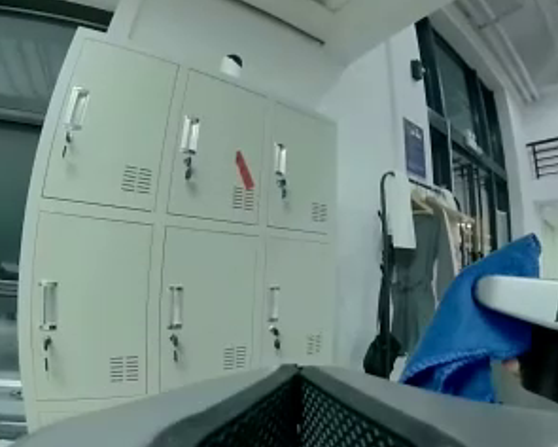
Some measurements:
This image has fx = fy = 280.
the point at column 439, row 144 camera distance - 302.9 centimeters
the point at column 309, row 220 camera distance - 90.5 centimeters
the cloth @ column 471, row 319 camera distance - 16.6 centimeters
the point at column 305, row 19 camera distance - 156.8 centimeters
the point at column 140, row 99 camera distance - 63.8 centimeters
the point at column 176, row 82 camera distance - 69.2 centimeters
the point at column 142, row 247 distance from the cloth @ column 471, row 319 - 63.3 centimeters
